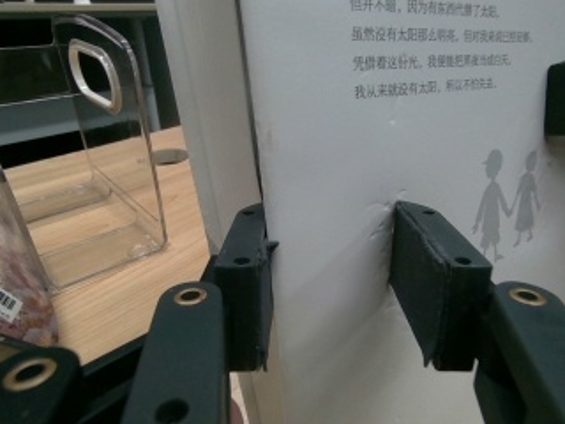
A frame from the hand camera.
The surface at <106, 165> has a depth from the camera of 0.32 meters.
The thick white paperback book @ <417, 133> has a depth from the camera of 0.09 meters.
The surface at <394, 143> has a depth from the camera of 0.09 meters.
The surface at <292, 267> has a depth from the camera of 0.08 meters.
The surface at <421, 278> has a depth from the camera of 0.08 meters.
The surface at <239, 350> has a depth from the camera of 0.07 meters.
